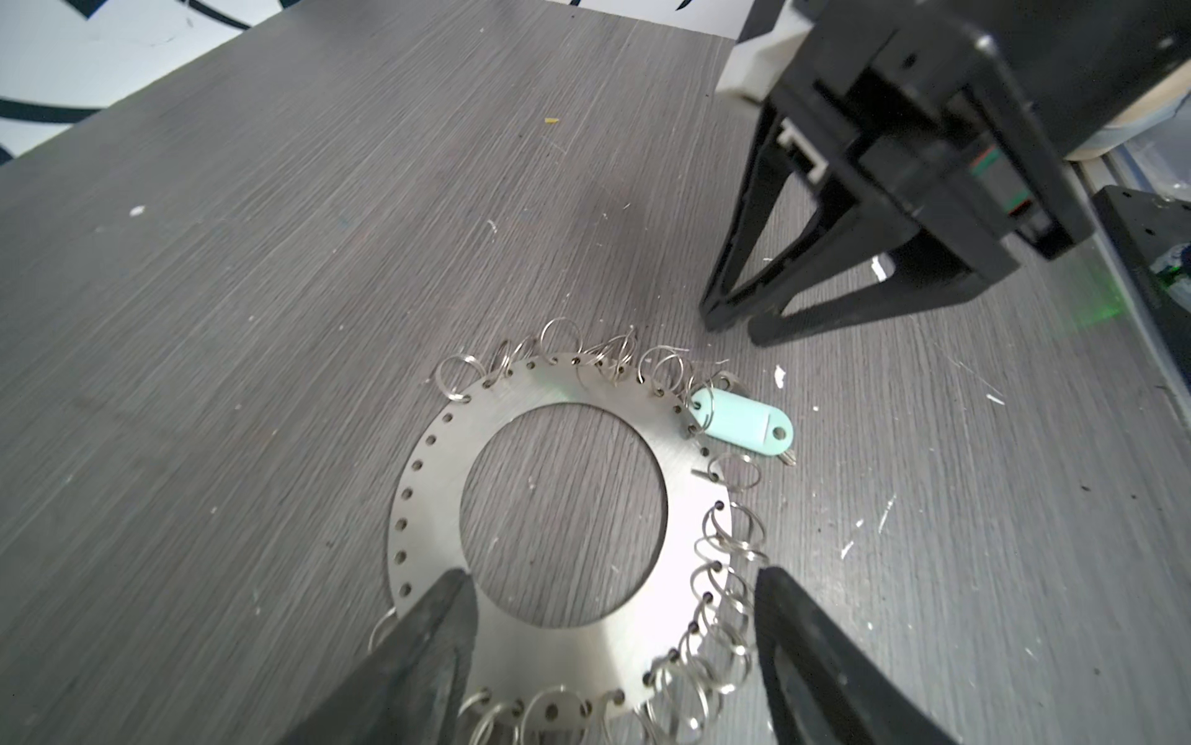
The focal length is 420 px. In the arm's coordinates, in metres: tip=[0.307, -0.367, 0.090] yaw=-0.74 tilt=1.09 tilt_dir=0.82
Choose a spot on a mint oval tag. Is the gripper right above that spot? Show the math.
Mint oval tag: pixel (742, 423)
Going straight down, the gripper lands at: (599, 628)
Offset right in the picture: about 0.065 m
Offset up in the picture: about 0.074 m
Picture right, in the arm's axes = (cos(yaw), sin(yaw)) = (cos(-0.74), sin(-0.74)) = (0.738, -0.674)
Picture up, in the arm's axes = (-sin(yaw), cos(yaw)) = (0.674, 0.738)
Move = offset right * picture right + offset up * picture up = 0.065 * (0.738, -0.674) + 0.074 * (0.674, 0.738) = (0.098, 0.011) m
New position = tip + move = (0.307, -0.367) + (0.098, 0.011) = (0.405, -0.356) m
Distance to move = sqrt(0.098^2 + 0.011^2) = 0.099 m
Lined up (within 0.02 m)? 0.099 >= 0.02, so no
